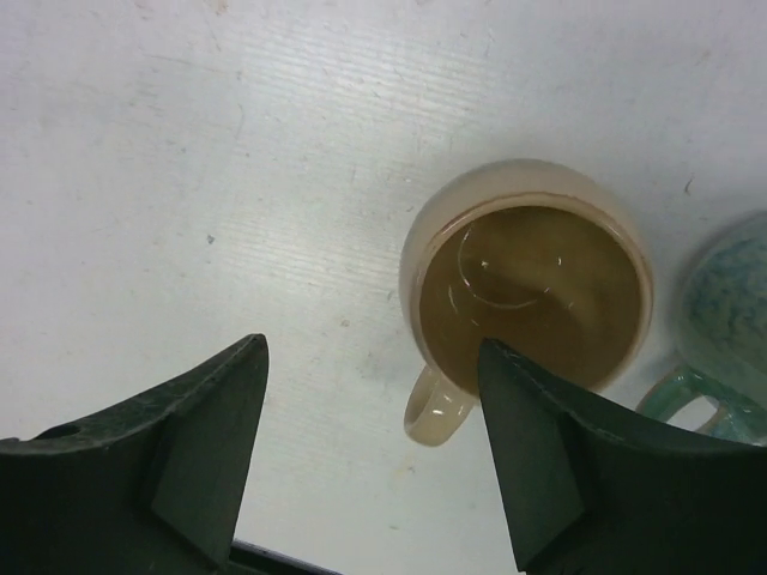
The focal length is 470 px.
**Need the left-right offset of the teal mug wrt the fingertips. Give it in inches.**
right by 5.5 in

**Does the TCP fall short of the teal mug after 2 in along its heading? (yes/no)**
no

